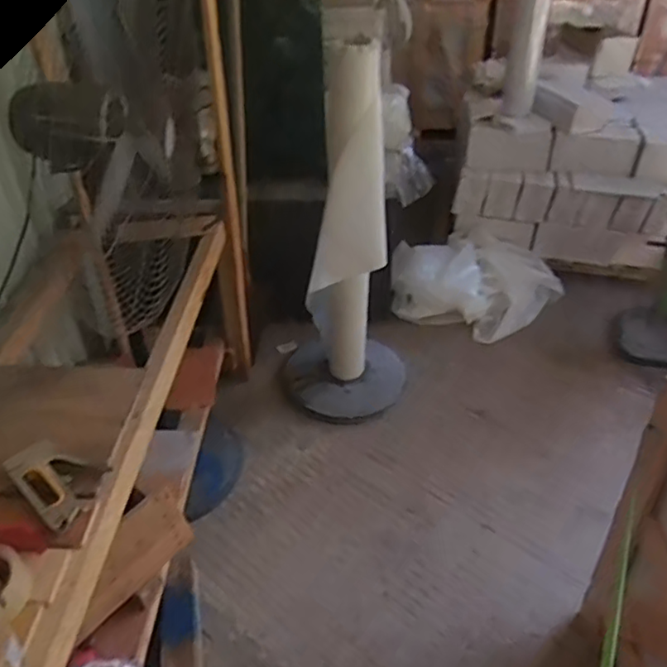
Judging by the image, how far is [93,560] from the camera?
3.206 feet

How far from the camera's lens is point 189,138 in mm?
1887

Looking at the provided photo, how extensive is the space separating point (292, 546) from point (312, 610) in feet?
0.670

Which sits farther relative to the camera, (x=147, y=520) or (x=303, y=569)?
(x=303, y=569)

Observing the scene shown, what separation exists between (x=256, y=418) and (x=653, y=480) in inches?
49.17

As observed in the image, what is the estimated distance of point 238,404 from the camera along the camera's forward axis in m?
2.095

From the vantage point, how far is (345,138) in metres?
1.619

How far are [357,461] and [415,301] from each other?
0.839m

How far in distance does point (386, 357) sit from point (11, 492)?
59.08 inches

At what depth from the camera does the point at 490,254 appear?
111.39 inches

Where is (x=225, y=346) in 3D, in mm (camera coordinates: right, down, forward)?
(-367, 44, 2143)

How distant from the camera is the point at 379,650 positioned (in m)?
1.482

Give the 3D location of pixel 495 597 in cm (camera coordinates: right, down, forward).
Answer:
(40.4, 66.0, 157.5)

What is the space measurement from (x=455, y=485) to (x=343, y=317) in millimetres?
618

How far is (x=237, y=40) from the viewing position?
1.911 m

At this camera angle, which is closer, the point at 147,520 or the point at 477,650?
the point at 147,520

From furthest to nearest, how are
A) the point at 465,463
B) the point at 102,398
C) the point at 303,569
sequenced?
the point at 465,463, the point at 303,569, the point at 102,398

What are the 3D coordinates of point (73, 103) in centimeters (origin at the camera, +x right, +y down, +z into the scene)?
(-50.1, -44.3, 121.5)

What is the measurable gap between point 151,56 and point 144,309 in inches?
20.06

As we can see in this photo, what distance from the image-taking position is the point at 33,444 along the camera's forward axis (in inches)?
41.40

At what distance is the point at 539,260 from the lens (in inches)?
109.85

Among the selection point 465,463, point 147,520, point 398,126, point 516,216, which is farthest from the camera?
point 516,216

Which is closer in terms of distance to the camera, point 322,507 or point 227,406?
point 322,507
